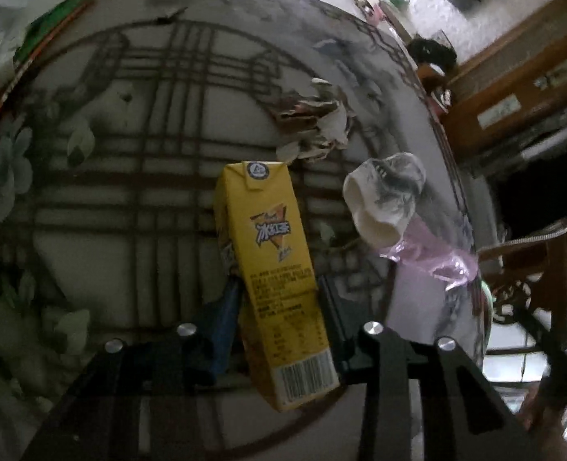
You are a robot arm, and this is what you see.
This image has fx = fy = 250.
Which sits in front relative to the camera, the spot at (382, 53) or the patterned table near (119, 215)?
The patterned table near (119, 215), it seems.
Is the polished marble-look table near (128, 191) nearer the camera than the crumpled paper cup near (385, 203) is? True or false?
True
Say whether the spot at (133, 320) sits closer to the lens than the spot at (198, 200) does. True or false?
True
Please tell me the depth of the smooth printed cardboard carton near (271, 256) as seen from the camera. Report lengths in millimetres.
119 millimetres, roughly.
what is distance of the spot at (111, 57) to the camera
Report lengths in millimetres.
It's roughly 157 millimetres from the lens.
Give me the range from the camera to the spot at (240, 50). Report lengths in millimetres.
Roughly 223 millimetres from the viewpoint.
As seen in the photo, which lies farther from the camera: the spot at (237, 263) or the spot at (494, 238)?
That's the spot at (494, 238).
